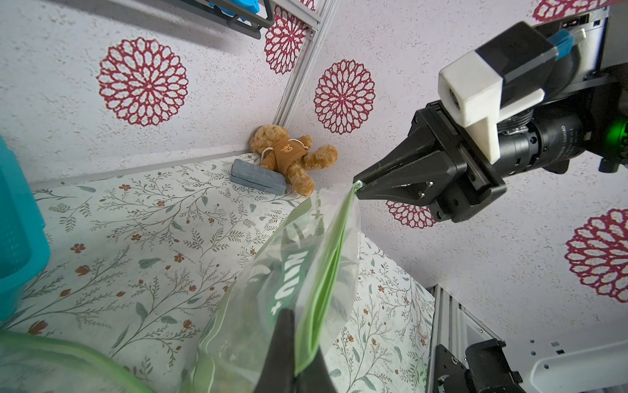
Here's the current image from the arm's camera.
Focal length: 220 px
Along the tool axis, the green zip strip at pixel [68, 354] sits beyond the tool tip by 0.088 metres.
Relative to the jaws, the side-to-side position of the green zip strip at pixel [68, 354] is 0.269 metres to the left.
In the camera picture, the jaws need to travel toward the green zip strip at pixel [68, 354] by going down.
